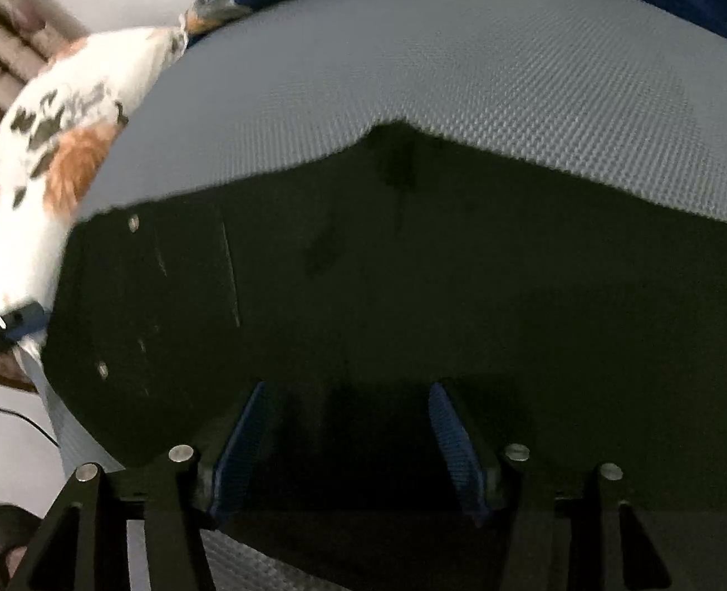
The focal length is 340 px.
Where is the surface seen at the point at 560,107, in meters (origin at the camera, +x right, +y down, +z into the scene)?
(0.126, -0.117, 0.165)

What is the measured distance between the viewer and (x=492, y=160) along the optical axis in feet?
0.50

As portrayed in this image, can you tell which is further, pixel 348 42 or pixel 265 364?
pixel 348 42

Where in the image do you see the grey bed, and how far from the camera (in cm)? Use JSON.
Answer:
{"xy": [461, 58], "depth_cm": 20.3}

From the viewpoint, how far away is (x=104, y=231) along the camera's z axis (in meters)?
0.22

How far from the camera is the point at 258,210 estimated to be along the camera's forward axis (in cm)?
18.2

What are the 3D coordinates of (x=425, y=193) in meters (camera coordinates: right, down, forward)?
(0.030, -0.049, 0.158)

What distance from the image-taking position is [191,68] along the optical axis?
0.37m

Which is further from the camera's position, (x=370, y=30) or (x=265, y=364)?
(x=370, y=30)

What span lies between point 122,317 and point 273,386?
0.444ft

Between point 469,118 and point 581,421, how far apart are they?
0.571ft

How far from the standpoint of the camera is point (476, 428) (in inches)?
3.30

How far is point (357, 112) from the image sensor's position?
21.2 centimetres

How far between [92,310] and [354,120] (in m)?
0.24

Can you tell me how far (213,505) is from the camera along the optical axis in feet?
0.19

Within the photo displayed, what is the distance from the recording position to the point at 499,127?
0.569 ft

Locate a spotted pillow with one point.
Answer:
[44, 153]

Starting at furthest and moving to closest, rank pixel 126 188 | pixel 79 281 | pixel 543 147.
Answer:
pixel 126 188, pixel 79 281, pixel 543 147

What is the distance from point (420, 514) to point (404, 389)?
0.05 m
